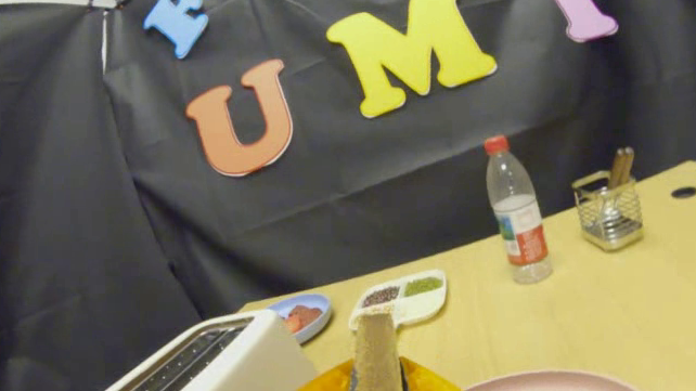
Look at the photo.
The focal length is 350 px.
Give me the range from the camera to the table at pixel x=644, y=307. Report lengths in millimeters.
about 248 mm

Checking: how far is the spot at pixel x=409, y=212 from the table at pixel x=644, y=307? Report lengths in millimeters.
about 609 mm

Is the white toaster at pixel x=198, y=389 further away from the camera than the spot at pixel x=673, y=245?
no

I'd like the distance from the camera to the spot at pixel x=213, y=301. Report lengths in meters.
about 0.953 m

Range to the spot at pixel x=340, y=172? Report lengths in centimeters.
about 85.5 cm

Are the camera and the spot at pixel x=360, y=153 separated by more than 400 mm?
yes

